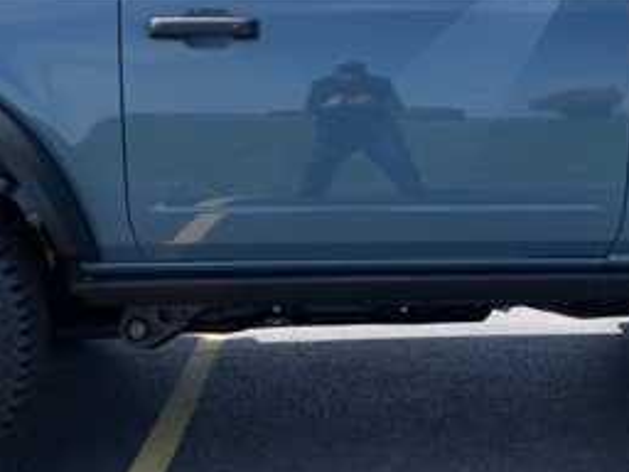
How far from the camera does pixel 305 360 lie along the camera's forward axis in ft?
15.5

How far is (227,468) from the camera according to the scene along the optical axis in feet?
11.7

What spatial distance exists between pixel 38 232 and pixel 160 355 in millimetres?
1541

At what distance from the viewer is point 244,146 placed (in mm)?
3117

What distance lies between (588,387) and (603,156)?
4.51 feet

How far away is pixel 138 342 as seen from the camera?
341cm

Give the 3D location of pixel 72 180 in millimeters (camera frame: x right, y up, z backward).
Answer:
(-675, 156, -3163)

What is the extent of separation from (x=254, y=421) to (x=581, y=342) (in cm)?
164

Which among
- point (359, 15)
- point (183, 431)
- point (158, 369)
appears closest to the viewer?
point (359, 15)

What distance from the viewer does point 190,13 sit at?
3.07 m

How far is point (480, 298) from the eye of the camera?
3256 mm

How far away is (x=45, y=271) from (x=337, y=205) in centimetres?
96

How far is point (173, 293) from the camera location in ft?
10.6

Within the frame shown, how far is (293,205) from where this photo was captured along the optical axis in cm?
317

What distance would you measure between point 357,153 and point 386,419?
121cm

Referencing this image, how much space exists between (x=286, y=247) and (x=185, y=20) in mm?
699

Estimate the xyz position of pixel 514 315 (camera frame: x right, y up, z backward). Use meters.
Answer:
(0.97, -0.39, -5.45)

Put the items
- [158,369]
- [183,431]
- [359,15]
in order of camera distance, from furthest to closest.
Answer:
[158,369]
[183,431]
[359,15]

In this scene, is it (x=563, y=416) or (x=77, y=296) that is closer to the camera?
(x=77, y=296)

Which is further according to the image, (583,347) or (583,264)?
(583,347)

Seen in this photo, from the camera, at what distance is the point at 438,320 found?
3457mm

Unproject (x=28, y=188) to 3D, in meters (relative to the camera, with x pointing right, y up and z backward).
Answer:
(-0.78, 0.13, -3.09)

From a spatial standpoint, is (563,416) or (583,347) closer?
(563,416)
